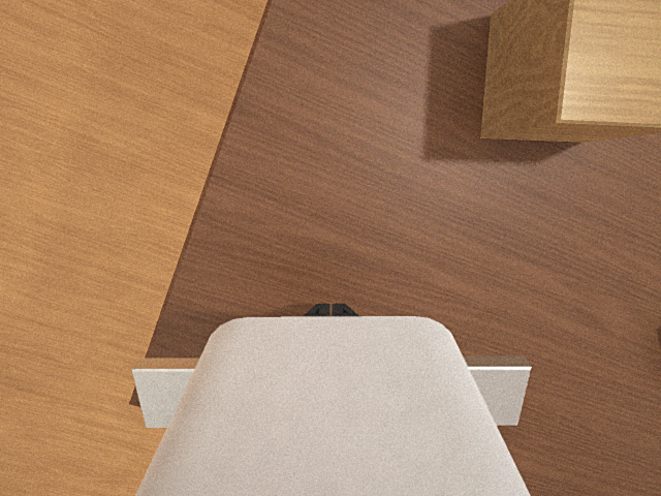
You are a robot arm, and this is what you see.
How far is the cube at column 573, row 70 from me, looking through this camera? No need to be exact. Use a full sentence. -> The z-distance from the camera to the cube at column 573, row 70 is 13 cm.
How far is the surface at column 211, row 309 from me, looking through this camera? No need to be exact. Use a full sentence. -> The z-distance from the camera to the surface at column 211, row 309 is 18 cm.
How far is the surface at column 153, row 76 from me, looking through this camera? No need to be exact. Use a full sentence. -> The z-distance from the camera to the surface at column 153, row 76 is 80 cm.
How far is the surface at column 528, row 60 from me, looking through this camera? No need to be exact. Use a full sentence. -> The z-distance from the camera to the surface at column 528, row 60 is 14 cm.
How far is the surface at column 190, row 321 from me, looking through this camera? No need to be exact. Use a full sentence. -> The z-distance from the camera to the surface at column 190, row 321 is 17 cm.
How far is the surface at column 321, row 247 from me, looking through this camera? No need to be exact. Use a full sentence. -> The z-distance from the camera to the surface at column 321, row 247 is 18 cm.
